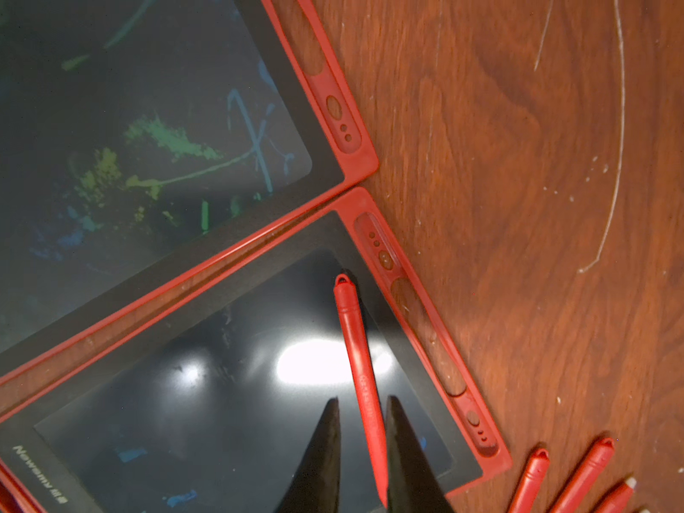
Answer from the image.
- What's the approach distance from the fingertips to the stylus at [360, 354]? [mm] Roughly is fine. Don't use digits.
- thirty-three millimetres
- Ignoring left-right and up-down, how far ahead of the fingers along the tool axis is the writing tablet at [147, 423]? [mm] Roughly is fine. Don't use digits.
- twenty-six millimetres
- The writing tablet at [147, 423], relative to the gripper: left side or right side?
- left
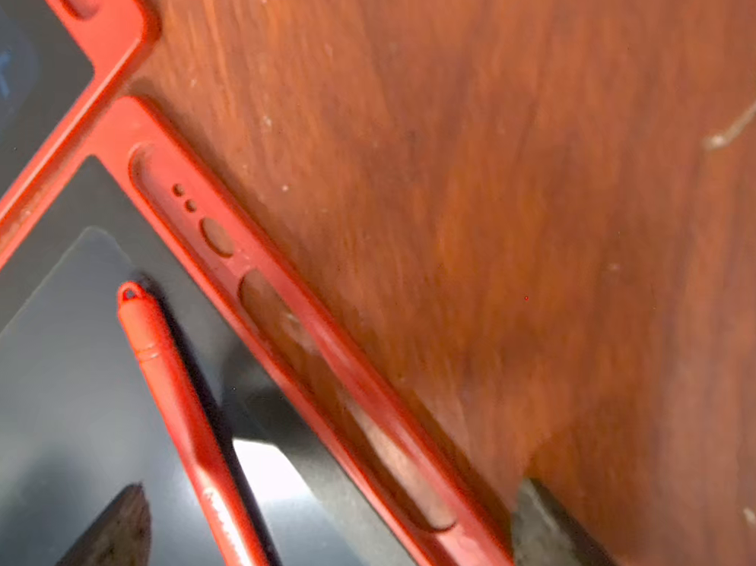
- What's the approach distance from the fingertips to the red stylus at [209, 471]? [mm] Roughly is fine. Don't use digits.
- ten millimetres
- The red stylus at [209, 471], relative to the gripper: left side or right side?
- left
